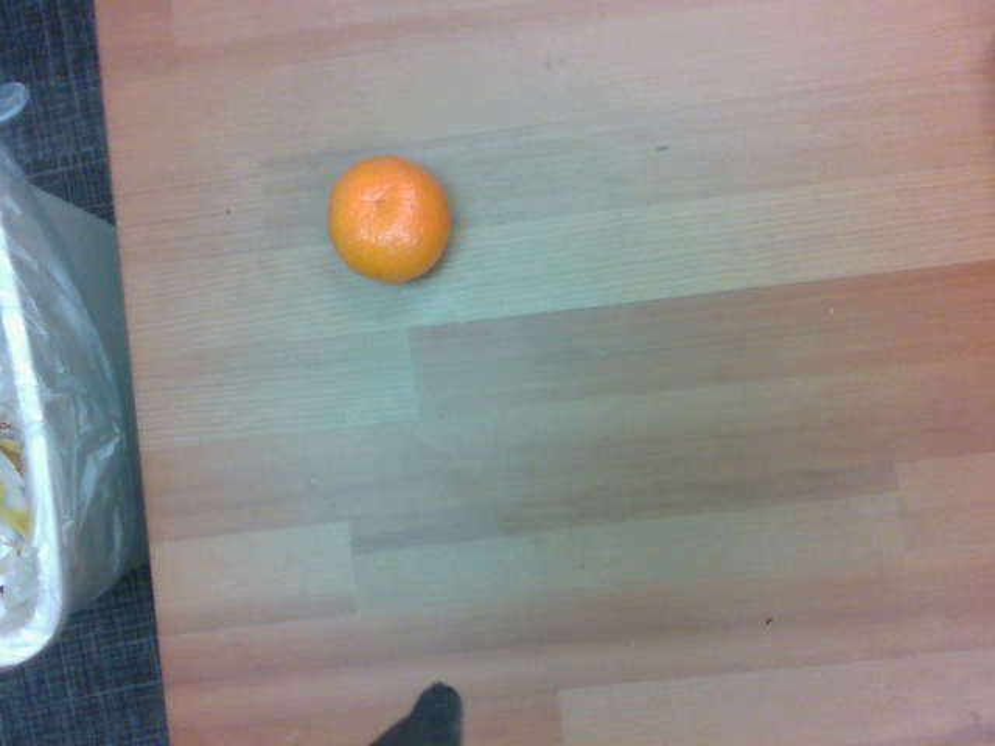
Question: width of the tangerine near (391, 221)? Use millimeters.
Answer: Approximately 51 millimeters

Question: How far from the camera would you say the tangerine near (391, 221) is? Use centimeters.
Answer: Approximately 39.0 centimeters

